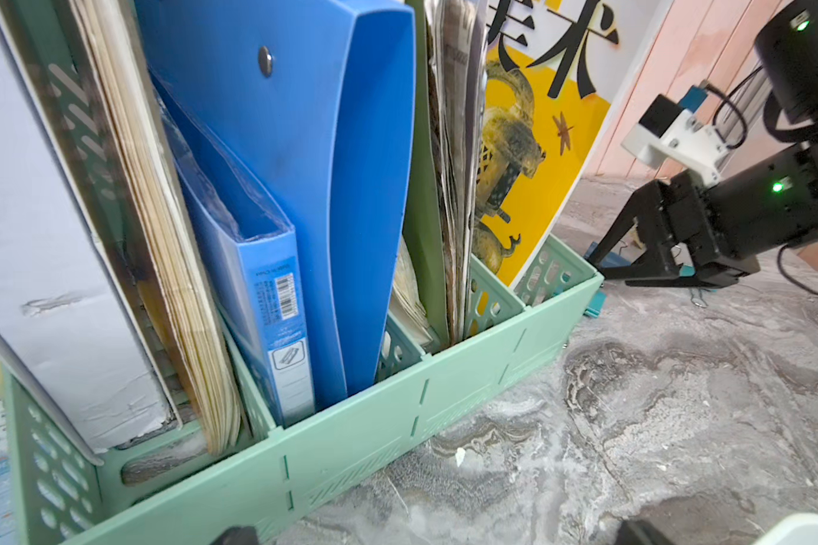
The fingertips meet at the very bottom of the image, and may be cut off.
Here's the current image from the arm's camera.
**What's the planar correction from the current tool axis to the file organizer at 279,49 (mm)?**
It's 46 mm left and 100 mm up in the gripper's frame.

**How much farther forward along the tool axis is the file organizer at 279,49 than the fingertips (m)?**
0.07 m along the approach axis.

